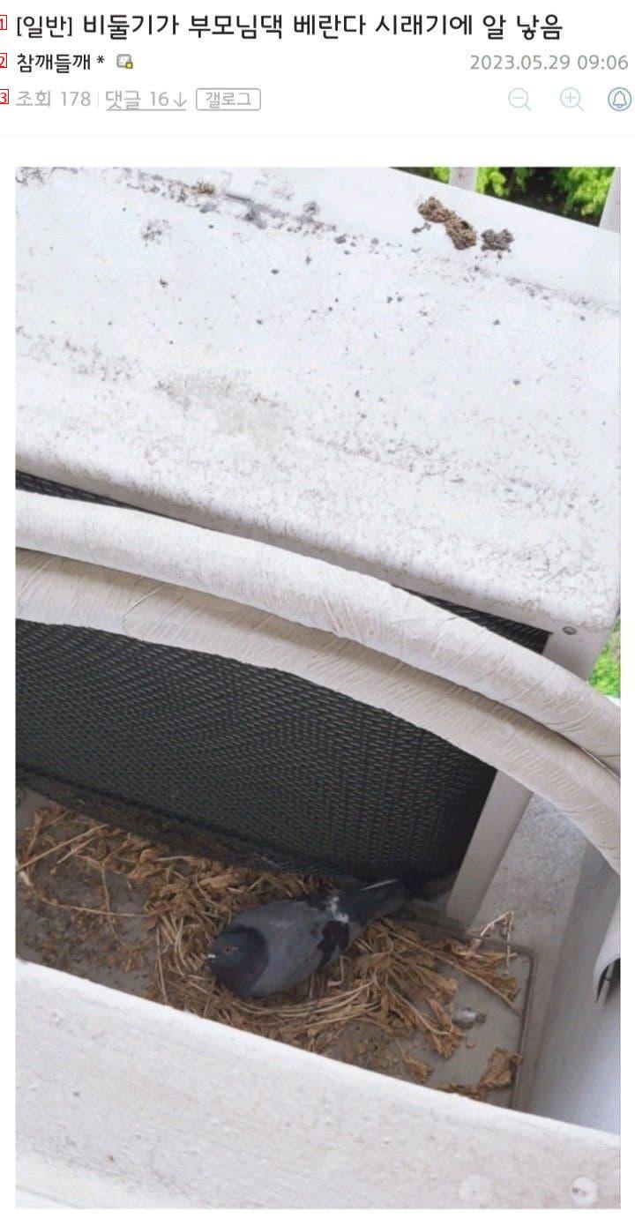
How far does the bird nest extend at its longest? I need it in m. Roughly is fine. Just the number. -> 0.7
